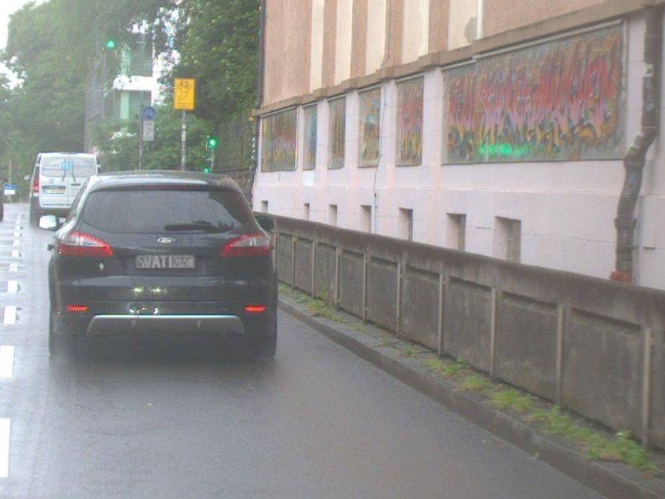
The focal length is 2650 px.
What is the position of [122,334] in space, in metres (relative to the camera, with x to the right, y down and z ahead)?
(-1.57, 0.63, 19.73)

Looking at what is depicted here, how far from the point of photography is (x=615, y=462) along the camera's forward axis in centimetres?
1294

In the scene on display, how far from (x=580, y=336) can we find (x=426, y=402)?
269 cm

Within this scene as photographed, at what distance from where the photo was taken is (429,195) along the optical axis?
36.0 m

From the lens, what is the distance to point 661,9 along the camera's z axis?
22170mm

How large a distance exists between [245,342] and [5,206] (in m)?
51.6

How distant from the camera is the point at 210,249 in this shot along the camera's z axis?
19.7 metres

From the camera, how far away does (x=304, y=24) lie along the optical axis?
5419 cm

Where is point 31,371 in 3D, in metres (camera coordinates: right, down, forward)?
(-2.23, 0.90, 19.58)

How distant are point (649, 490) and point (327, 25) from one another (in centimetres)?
3835

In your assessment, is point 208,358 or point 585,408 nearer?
point 585,408

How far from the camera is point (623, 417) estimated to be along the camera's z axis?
14158 mm

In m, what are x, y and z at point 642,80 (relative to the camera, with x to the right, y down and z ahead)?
(2.67, -1.44, 22.92)

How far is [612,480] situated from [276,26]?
53.6 meters

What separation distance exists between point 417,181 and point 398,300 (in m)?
14.3

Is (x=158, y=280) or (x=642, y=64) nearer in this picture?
(x=158, y=280)

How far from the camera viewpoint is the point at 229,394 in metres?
18.9

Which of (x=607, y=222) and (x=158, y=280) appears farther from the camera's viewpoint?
(x=607, y=222)

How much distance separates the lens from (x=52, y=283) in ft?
65.0

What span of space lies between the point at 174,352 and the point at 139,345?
2257 millimetres

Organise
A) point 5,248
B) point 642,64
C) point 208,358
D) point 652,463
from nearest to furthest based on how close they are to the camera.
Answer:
point 652,463
point 208,358
point 642,64
point 5,248

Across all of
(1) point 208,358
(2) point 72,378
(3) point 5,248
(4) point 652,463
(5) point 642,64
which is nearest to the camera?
(4) point 652,463

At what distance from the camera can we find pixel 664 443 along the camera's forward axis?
13.4m
